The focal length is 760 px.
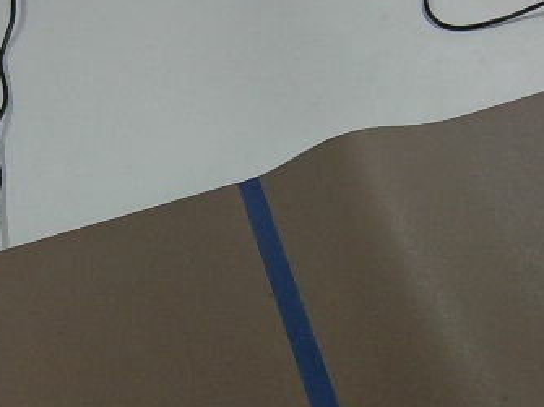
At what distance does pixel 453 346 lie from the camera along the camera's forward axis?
11.39 inches

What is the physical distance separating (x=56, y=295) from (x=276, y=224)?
0.101 m

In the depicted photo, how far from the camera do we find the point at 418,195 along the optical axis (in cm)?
33.3

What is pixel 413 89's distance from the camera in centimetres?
52.1

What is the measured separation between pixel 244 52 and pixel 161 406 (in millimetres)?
334

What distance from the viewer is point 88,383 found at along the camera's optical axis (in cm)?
30.0

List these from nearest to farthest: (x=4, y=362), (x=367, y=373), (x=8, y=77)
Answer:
(x=367, y=373)
(x=4, y=362)
(x=8, y=77)

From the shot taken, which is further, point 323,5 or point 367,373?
point 323,5

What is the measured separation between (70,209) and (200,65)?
149 millimetres

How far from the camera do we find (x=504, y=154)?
1.119ft

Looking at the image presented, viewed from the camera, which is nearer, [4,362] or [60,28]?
[4,362]

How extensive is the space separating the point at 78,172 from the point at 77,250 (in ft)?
0.603

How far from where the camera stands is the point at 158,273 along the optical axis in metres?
0.326

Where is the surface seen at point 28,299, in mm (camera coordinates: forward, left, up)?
(327, 106, -42)

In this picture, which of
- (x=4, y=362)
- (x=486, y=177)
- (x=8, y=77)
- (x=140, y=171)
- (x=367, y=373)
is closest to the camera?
(x=367, y=373)

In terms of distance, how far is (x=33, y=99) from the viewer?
56.1 centimetres

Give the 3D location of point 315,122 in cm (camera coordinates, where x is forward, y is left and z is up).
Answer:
(51.4, -3.0, 5.5)

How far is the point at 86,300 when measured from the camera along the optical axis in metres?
0.322

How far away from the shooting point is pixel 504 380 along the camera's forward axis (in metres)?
0.279

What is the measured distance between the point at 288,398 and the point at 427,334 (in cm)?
6.0

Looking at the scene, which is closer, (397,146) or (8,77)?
(397,146)

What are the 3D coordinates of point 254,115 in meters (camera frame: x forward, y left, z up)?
(0.524, 0.012, 0.060)

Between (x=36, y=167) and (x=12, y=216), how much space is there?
4.2 centimetres
